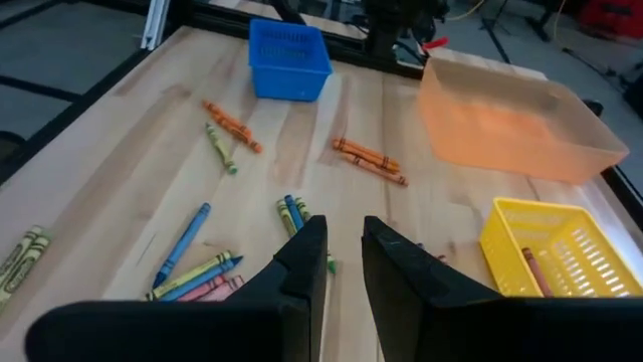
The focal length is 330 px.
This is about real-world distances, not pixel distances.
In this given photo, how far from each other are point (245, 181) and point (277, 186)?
36 millimetres

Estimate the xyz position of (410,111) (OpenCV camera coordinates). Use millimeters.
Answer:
(148, -111, 528)

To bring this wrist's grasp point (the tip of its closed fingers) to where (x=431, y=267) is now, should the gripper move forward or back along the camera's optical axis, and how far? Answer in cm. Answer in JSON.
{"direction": "back", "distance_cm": 3.8}

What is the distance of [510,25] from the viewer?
3.935m

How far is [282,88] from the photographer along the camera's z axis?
0.463m

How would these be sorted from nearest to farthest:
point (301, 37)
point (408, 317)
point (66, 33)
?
1. point (408, 317)
2. point (301, 37)
3. point (66, 33)

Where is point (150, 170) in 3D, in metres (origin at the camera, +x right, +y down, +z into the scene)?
(-0.179, -0.010, 0.347)

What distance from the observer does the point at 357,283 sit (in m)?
0.301

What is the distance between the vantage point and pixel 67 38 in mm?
2041

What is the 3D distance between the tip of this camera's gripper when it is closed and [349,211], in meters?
0.250

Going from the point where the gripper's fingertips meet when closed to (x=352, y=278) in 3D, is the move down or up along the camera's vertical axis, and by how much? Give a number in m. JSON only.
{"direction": "down", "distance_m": 0.072}

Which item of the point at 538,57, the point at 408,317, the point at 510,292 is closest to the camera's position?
the point at 408,317

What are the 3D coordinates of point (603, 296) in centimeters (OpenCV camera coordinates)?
(27.2, 11.1, 31.0)

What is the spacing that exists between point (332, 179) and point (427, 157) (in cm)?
15.2

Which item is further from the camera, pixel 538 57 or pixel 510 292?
pixel 538 57

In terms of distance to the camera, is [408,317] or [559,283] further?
[559,283]

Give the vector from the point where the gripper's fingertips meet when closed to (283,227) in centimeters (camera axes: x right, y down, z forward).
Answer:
(-4.6, 2.9, 21.9)

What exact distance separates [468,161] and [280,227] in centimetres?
28.1

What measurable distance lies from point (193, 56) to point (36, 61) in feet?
6.408

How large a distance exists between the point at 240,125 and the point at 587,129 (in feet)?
1.682

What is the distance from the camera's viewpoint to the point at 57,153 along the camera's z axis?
33.8 centimetres

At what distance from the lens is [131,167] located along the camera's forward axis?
0.344 m

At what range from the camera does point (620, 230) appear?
0.419 metres

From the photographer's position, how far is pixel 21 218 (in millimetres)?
283

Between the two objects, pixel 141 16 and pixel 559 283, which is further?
pixel 141 16

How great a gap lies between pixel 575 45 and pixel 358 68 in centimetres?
455.6

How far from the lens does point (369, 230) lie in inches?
3.70
